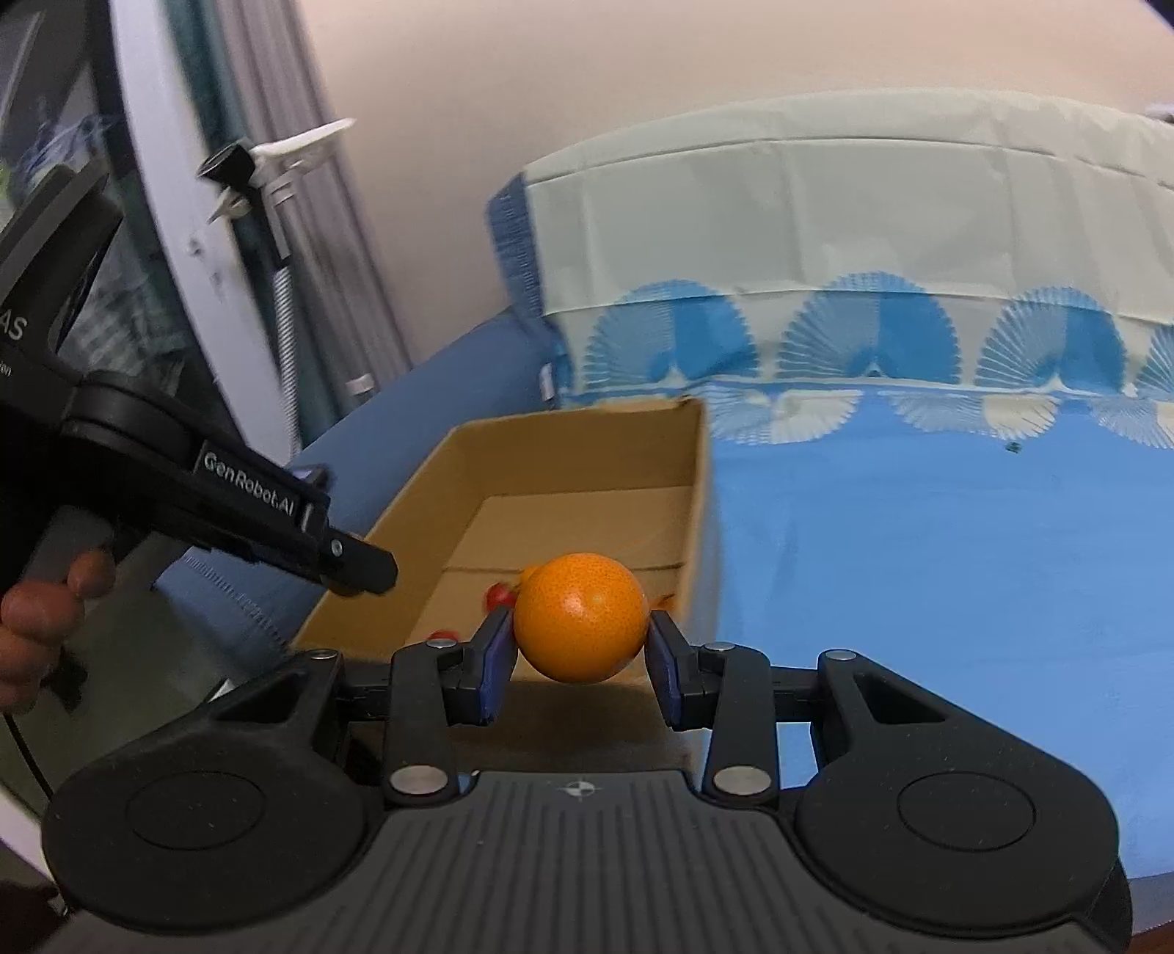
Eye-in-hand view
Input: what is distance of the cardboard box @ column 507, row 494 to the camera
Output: Looks like 65.9cm.
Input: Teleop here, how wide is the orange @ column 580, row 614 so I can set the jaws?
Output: I'd put it at 3.3cm.
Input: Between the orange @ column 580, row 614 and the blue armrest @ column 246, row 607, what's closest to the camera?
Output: That would be the orange.
